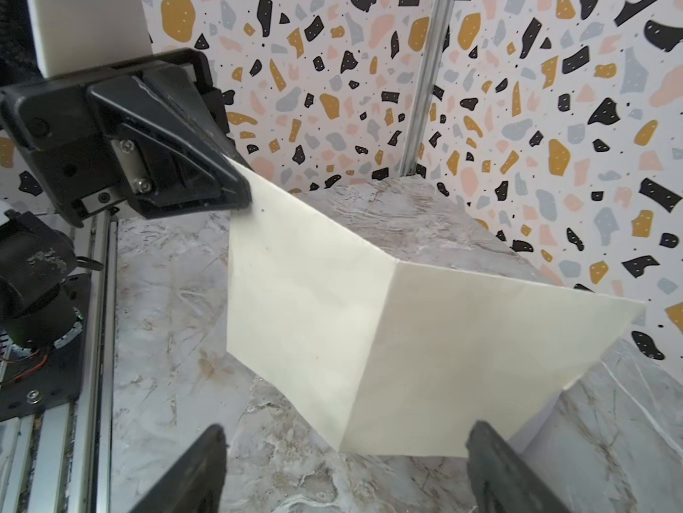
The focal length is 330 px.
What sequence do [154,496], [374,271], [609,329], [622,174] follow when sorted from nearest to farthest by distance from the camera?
1. [154,496]
2. [374,271]
3. [609,329]
4. [622,174]

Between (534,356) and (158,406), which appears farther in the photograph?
(158,406)

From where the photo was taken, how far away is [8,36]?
0.522 feet

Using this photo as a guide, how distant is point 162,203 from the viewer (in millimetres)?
175

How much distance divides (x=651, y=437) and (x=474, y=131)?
582 mm

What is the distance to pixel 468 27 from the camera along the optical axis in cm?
69.8

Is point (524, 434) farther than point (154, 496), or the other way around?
point (524, 434)

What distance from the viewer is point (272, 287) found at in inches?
6.34

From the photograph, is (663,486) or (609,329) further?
(663,486)

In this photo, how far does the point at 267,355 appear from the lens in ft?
0.617

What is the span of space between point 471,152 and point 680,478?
1.986 ft

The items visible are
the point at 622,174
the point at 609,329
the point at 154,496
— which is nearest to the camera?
the point at 154,496

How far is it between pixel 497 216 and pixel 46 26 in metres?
0.755

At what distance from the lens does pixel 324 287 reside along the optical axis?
139 millimetres

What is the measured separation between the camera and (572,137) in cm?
56.5

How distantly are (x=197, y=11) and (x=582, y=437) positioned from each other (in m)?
0.823

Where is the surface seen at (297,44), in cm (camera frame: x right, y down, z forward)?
(-8.7, -40.0, 66.5)

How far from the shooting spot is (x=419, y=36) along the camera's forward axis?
758 millimetres

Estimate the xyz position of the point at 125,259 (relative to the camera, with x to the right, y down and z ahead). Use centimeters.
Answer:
(-35.0, 0.4, 54.9)

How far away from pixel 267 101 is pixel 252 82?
0.144 ft

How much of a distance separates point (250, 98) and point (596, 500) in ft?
2.570

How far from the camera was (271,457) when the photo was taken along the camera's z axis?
0.352 m

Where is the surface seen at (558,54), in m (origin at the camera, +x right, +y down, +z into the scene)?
(0.374, -0.325, 0.556)
